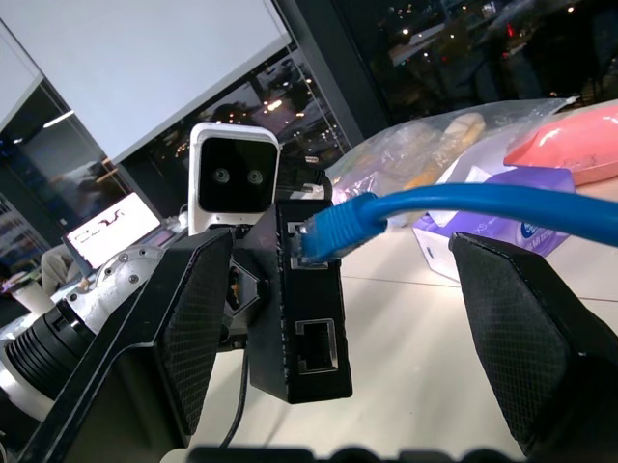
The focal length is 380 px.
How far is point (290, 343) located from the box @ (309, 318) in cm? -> Straight line: 0.9 centimetres.
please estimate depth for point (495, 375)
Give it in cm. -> Looks like 8.0 centimetres.
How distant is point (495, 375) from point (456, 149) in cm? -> My estimate is 46.9 centimetres.
